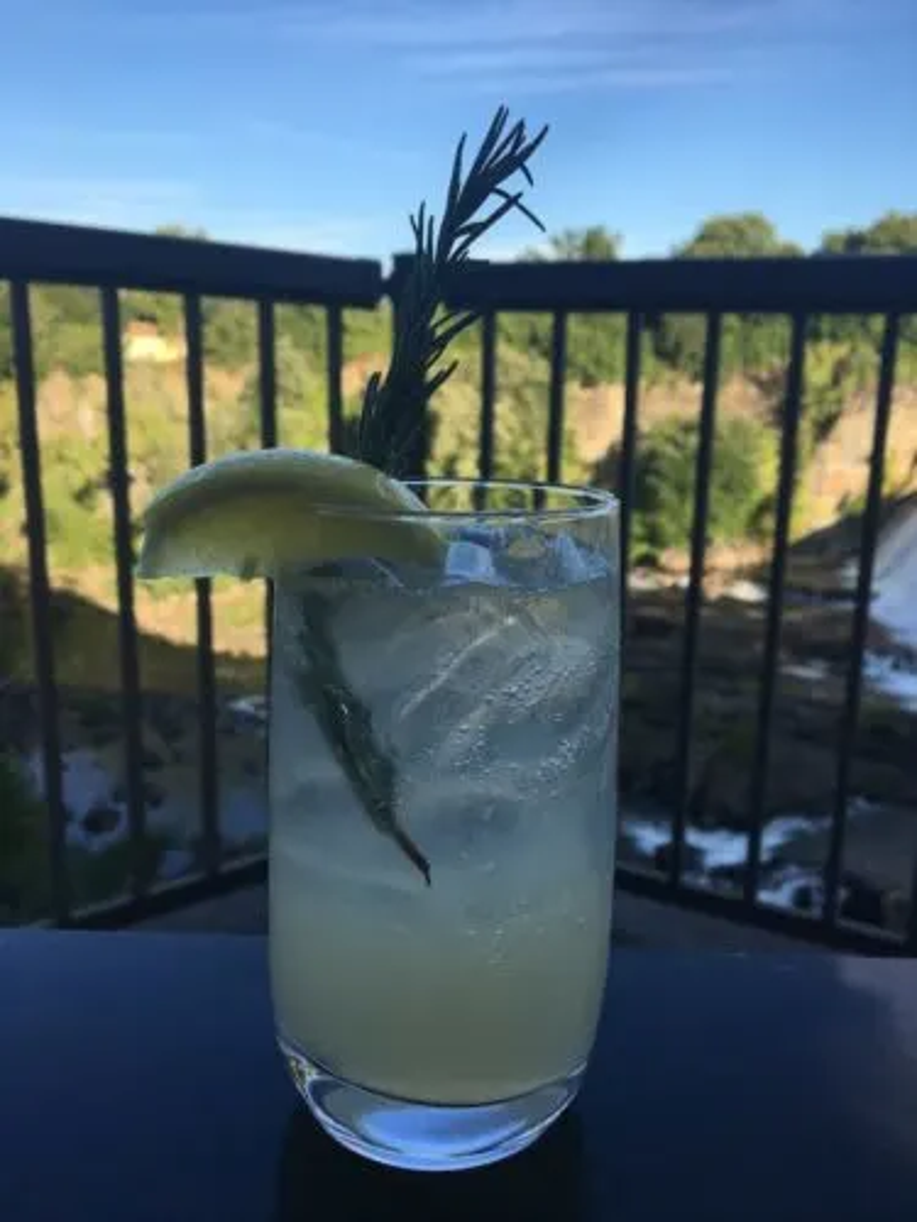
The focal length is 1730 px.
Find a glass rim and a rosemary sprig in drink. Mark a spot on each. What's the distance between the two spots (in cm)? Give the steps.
Glass rim: pixel (531, 487), depth ≈ 39.8 cm
Rosemary sprig in drink: pixel (399, 438), depth ≈ 36.4 cm
Gap across the image ≈ 3.0 cm
Depth gap = 39.8 − 36.4 = 3.4 cm
Straight-line distance = √(gap across the image² + depth gap²) = √(3.0² + 3.4²) = 4.5 cm
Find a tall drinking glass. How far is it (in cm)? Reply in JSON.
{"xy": [451, 829], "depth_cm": 34.6}
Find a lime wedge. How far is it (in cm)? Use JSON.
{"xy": [279, 516], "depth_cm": 34.0}
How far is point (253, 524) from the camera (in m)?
0.342
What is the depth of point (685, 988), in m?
0.435
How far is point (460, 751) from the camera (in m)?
0.346
